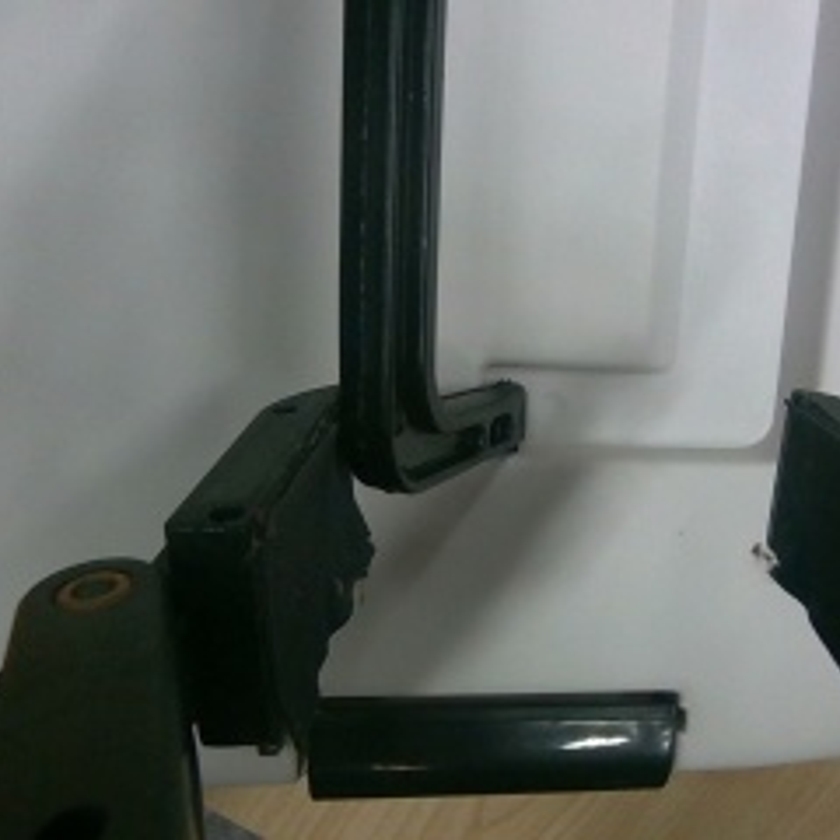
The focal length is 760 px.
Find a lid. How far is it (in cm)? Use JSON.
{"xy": [141, 264], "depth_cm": 12.7}
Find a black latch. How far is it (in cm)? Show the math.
Position in the image: (491, 743)
Endpoints: (495, 694), (497, 792)
Span in the image = sqrt((497 - 495)**2 + (792 - 694)**2) = 98 px
True span ~ 1.8 cm
Distance = focal length * true span / span in the image = 760 * 1.8 / 98 = 14.0 cm
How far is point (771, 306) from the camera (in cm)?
14.0
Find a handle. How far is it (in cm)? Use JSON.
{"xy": [386, 246], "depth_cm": 7.2}
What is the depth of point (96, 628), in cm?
6.6
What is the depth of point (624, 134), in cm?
13.1
